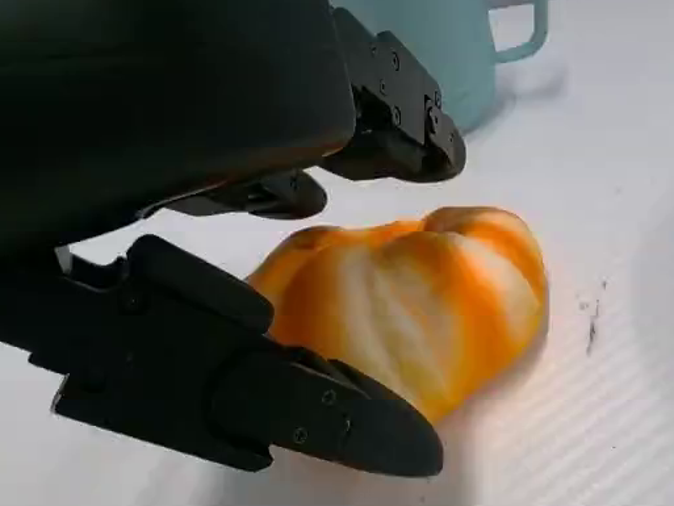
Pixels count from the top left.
By my estimate, the spot at (584, 196) is 8.1 inches from the camera.
Along the camera's viewing axis, the spot at (452, 325) is 5.4 inches out.
The estimated depth of the spot at (397, 289) from the camera is 5.5 inches.
In this image, the depth of the spot at (518, 188) is roughly 8.8 inches.
Straight-line distance, the spot at (584, 196) to the spot at (518, 188): 1.1 inches.
By my estimate, the spot at (660, 479) is 4.7 inches from the camera.
